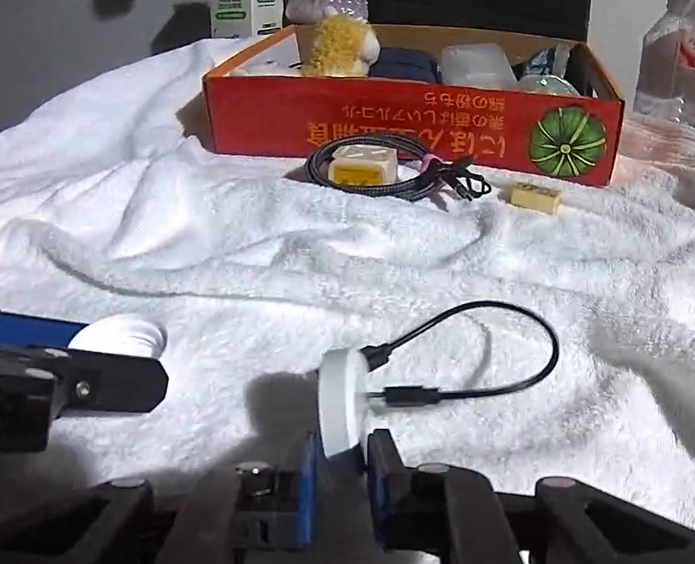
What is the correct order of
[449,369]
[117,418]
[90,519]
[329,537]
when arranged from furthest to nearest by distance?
[449,369], [117,418], [329,537], [90,519]

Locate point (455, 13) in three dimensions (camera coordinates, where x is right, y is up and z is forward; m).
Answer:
(0.127, 0.315, 0.613)

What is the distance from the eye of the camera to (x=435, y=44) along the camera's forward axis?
1.882 feet

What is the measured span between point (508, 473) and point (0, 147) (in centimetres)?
48.5

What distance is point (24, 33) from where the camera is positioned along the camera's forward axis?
1083 millimetres

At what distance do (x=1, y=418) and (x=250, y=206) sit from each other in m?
0.24

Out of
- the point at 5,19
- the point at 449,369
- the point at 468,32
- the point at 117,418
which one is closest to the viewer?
the point at 117,418

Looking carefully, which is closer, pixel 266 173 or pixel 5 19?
pixel 266 173

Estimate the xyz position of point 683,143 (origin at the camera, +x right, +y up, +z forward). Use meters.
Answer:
(0.280, 0.119, 0.412)

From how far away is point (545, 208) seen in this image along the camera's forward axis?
1.172 ft

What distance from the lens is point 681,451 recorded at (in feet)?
0.59

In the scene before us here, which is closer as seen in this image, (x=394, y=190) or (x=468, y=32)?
(x=394, y=190)

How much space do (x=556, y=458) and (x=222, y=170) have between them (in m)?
0.34

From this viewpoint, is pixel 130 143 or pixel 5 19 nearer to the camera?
pixel 130 143

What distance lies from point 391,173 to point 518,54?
0.983ft

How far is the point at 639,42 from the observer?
61.8 cm

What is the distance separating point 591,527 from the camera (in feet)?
0.23

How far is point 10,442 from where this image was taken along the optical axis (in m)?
0.11

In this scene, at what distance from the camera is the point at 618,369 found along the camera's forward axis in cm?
21.5

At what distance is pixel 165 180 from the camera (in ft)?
1.10

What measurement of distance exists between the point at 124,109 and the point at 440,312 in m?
0.41

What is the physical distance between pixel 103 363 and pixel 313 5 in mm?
632

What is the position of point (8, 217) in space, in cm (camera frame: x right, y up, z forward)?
(-21.1, 4.3, 31.3)
